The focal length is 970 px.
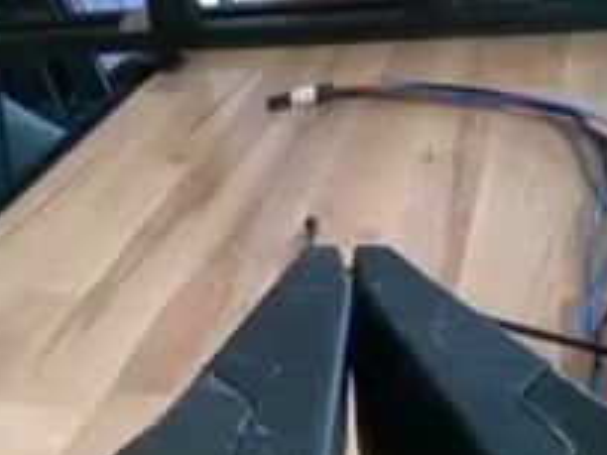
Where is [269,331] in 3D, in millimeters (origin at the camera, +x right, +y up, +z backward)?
(-3, -9, -82)

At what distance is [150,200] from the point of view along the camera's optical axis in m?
0.539

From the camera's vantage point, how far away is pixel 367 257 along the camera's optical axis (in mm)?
101

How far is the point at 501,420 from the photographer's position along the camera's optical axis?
0.068 meters

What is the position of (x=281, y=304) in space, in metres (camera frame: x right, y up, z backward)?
(-0.002, -0.007, -0.088)

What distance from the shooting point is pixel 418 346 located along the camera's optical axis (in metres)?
0.080

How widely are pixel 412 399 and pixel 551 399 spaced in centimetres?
1.2

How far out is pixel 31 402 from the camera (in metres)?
0.394

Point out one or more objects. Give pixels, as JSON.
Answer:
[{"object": "cables", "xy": [602, 188]}]

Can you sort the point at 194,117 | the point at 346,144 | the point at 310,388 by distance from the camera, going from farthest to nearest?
the point at 194,117
the point at 346,144
the point at 310,388

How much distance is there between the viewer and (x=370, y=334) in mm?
88

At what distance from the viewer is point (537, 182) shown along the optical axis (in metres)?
0.499

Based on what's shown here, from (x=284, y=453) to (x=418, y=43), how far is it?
0.673 meters

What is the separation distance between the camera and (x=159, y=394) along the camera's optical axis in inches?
15.24

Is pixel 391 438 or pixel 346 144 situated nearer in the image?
pixel 391 438

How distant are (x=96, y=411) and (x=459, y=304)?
0.316 m

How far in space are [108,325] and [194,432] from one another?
379 mm

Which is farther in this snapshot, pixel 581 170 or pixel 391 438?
pixel 581 170
